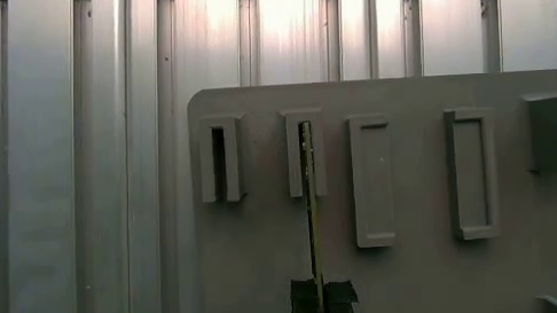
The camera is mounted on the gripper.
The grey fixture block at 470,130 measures 2.1 cm across.
